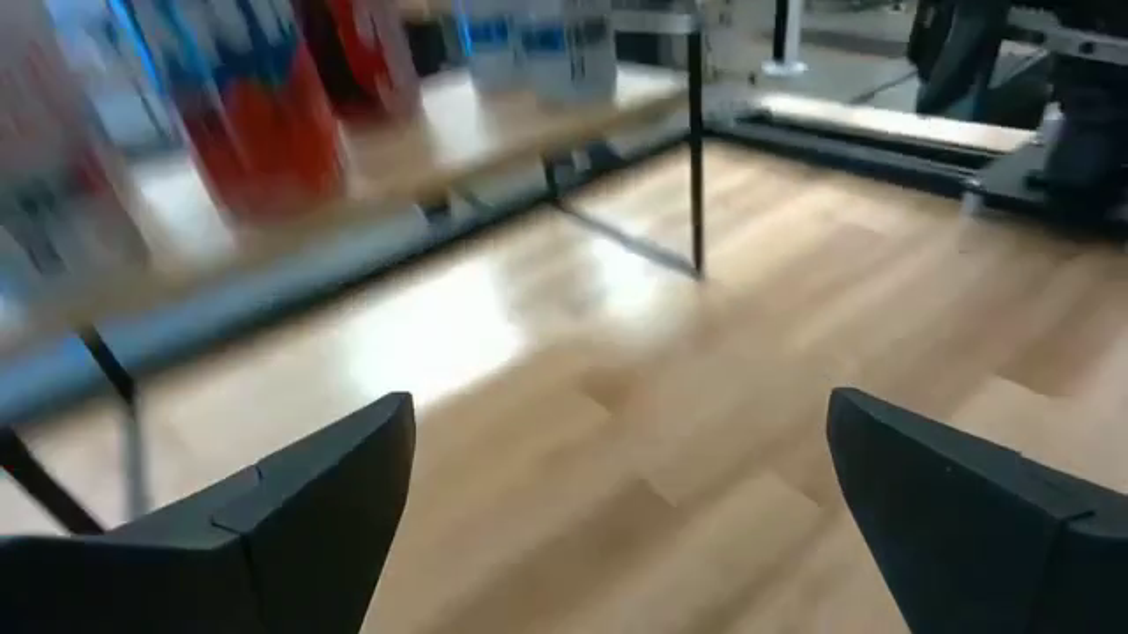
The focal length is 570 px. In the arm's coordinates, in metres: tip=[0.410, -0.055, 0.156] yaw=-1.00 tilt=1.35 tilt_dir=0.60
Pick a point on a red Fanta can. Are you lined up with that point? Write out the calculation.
Red Fanta can: pixel (224, 44)
Going straight down, the gripper lands: below the image
Gap right in the image ≈ -0.139 m
Gap up in the image ≈ 0.164 m
Image right, in the arm's axes = (cos(yaw), sin(yaw)) = (cos(-1.00), sin(-1.00)) = (0.540, -0.841)
Image up, in the arm's axes = (-sin(yaw), cos(yaw)) = (0.841, 0.540)
Move = gap right · image right + gap up · image up = -0.139 · (0.540, -0.841) + 0.164 · (0.841, 0.540) = (0.063, 0.205) m
Target = tip + move = (0.410, -0.055) + (0.063, 0.205) = (0.473, 0.150) m
Distance to move = √(0.063² + 0.205²) = 0.214 m
Lined up (within 0.02 m)? 0.214 ≥ 0.02, so no
